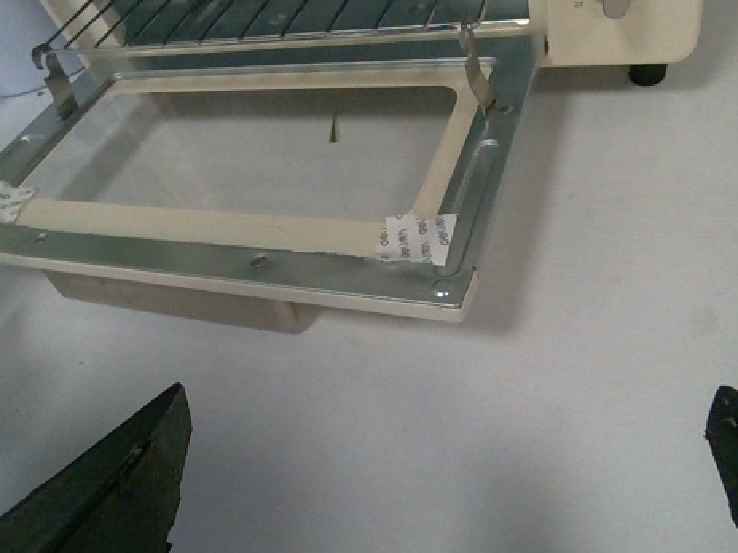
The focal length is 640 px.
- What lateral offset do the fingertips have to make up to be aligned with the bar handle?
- That's 10.3 cm left.
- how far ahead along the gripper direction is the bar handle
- 16.5 cm ahead.
